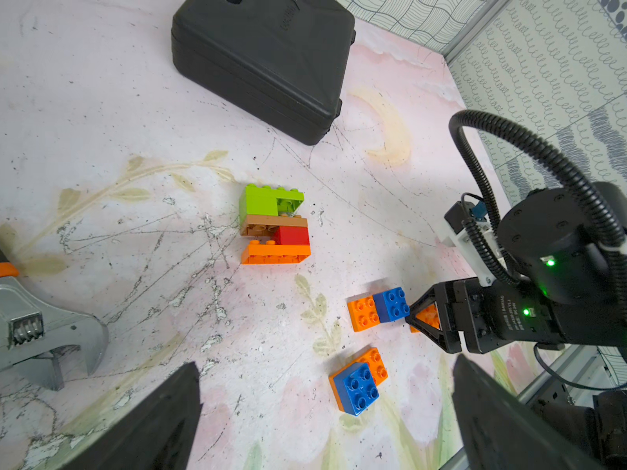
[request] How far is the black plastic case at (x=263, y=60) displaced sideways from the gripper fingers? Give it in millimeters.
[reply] It's 69 millimeters left.
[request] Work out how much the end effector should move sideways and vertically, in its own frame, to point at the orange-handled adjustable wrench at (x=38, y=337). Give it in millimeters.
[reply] It's 191 millimeters left and 50 millimeters down.
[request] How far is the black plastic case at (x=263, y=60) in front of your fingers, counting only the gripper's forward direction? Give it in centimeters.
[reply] 26.8 centimeters in the pointing direction.
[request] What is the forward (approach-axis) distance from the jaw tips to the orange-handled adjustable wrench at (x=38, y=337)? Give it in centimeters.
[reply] I'd say 6.2 centimeters.
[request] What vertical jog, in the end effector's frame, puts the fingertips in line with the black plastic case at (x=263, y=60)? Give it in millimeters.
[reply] Move the gripper 111 millimeters up.
